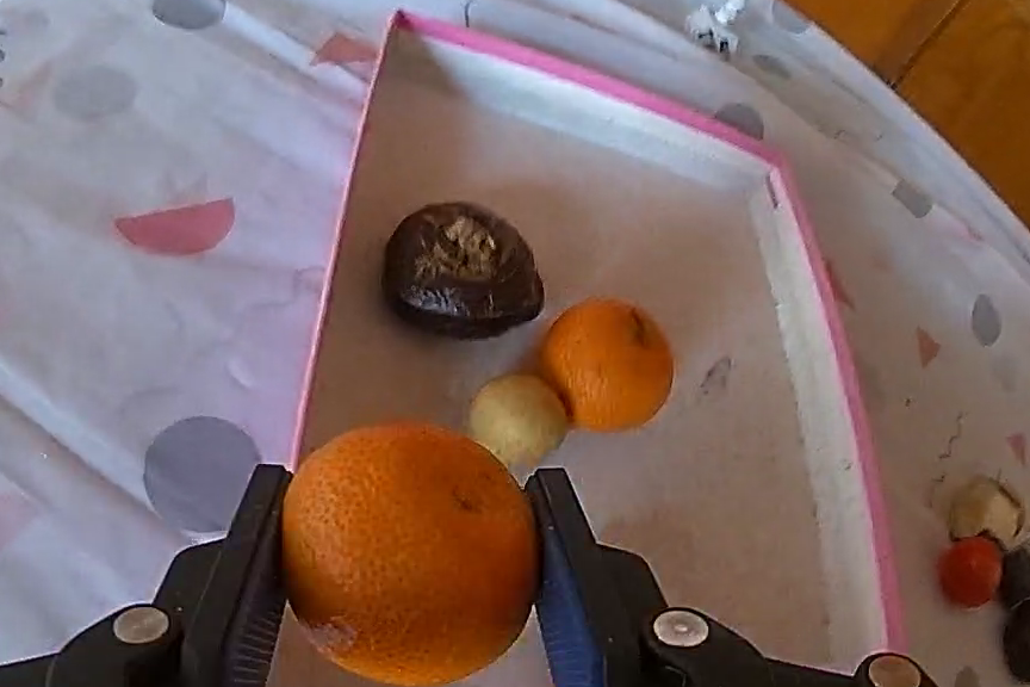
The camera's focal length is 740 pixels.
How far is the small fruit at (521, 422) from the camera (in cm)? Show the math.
True size ≈ 2.5 cm
Opposite edges: (484, 385), (551, 452)
Size in pixels = √((551 − 484)² + (452 − 385)²) = 95 px
Distance = focal length × true size ÷ size in pixels = 740 × 2.5 ÷ 95 = 19.5 cm
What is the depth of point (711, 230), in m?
0.291
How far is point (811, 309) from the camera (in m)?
0.256
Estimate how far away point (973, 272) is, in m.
0.352
